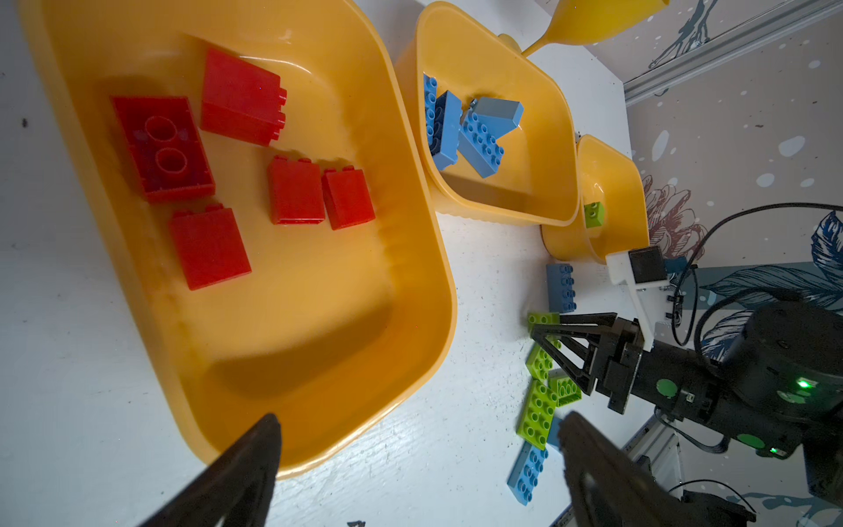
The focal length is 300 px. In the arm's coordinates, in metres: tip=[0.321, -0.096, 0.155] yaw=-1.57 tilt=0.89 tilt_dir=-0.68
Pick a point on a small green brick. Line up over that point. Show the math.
Small green brick: at (540, 405)
Where the gripper would land: (291, 369)
Offset right in the picture ≈ 0.283 m
Offset up in the picture ≈ -0.066 m
Picture right, in the arm's axes = (cos(yaw), sin(yaw)) = (cos(-1.57), sin(-1.57)) = (0.001, -1.000)
Picture up, in the arm's axes = (-sin(yaw), cos(yaw)) = (1.000, 0.001)
Move = offset right × picture right + offset up × picture up = 0.283 × (0.001, -1.000) + (-0.066) × (1.000, 0.001) = (-0.066, -0.283) m
Target = tip + move = (0.321, -0.096) + (-0.066, -0.283) = (0.255, -0.379) m
Length of the move = √((-0.066)² + (-0.283)²) = 0.291 m
Lined up before the move (within 0.02 m)? 0.291 ≥ 0.02, so no
